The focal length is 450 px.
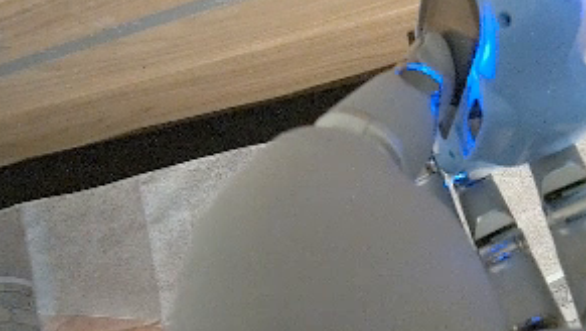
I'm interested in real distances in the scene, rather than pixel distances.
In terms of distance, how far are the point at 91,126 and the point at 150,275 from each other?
0.202 m

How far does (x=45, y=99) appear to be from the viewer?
59.8cm

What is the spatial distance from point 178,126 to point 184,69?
204 millimetres

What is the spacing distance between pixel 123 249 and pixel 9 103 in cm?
21.7

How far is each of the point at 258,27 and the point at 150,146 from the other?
0.367m

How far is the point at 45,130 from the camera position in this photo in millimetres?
721

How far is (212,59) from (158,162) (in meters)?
0.274

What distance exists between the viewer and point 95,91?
0.590m

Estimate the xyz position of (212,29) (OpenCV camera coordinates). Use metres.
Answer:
(-0.063, -0.107, 0.444)

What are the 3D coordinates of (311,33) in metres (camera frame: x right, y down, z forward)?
(0.023, -0.116, 0.459)

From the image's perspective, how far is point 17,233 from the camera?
2.711ft

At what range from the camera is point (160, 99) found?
0.627 m

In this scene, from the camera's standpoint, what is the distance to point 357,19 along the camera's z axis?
0.433 meters

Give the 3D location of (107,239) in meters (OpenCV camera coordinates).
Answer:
(-0.252, 0.103, 0.738)

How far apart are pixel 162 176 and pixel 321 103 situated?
0.789ft

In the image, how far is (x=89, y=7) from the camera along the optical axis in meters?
0.404

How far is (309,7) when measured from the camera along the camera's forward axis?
0.411 m

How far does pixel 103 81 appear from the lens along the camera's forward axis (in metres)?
0.559
